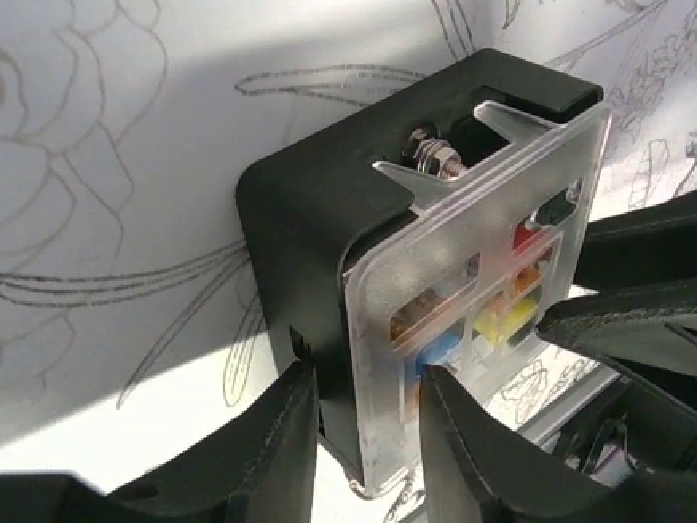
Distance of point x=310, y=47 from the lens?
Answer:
approx. 12.6 cm
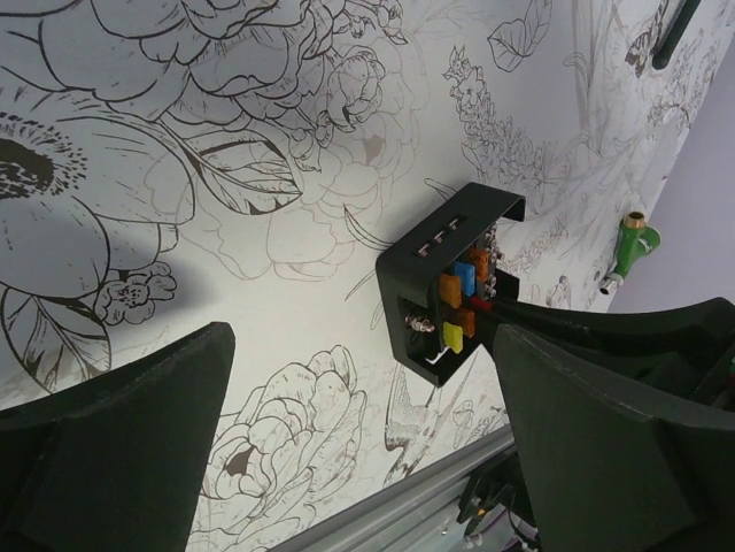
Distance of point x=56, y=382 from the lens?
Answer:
approx. 13.3 cm
